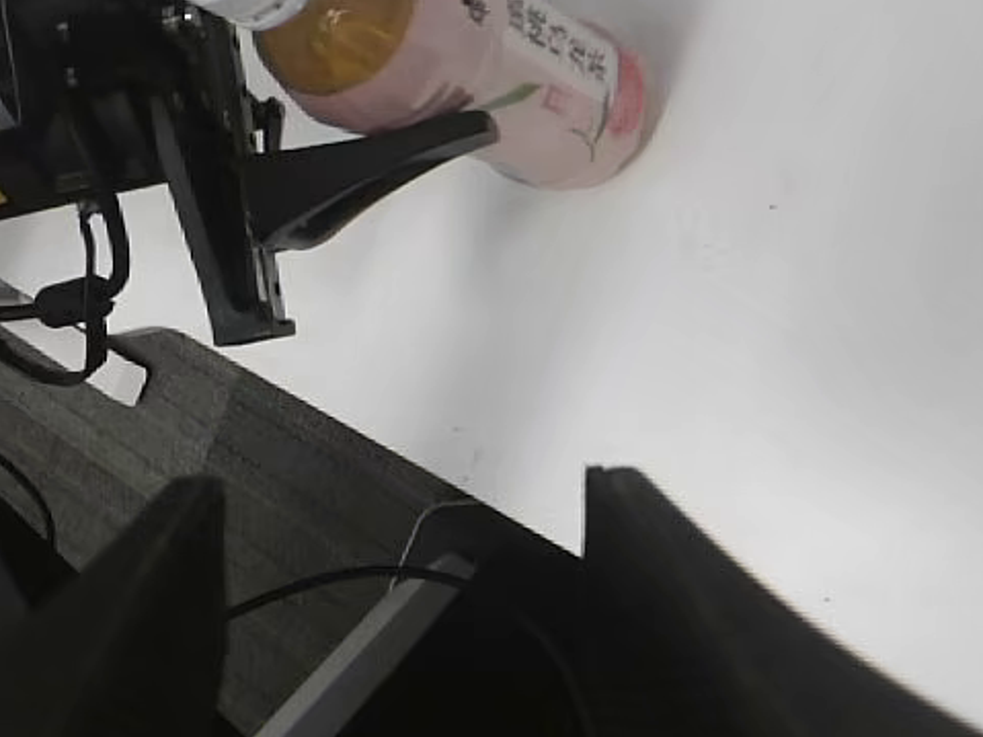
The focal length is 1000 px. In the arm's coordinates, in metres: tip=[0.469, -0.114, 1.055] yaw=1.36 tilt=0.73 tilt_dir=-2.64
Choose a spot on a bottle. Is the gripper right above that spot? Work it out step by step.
Bottle: at (460, 29)
Going straight down, the gripper lands at: (780, 476)
Gap right in the image ~ -0.058 m
Gap up in the image ~ 0.129 m
Image right, in the arm's axes = (cos(yaw), sin(yaw)) = (cos(1.36), sin(1.36)) = (0.209, 0.978)
Image up, in the arm's axes = (-sin(yaw), cos(yaw)) = (-0.978, 0.209)
Move = gap right * image right + gap up * image up = -0.058 * (0.209, 0.978) + 0.129 * (-0.978, 0.209) = (-0.138, -0.030) m
Target = tip + move = (0.469, -0.114) + (-0.138, -0.030) = (0.331, -0.144) m
Distance to move = sqrt((-0.138)**2 + (-0.030)**2) = 0.141 m
Lined up (within 0.02 m)? 0.141 >= 0.02, so no
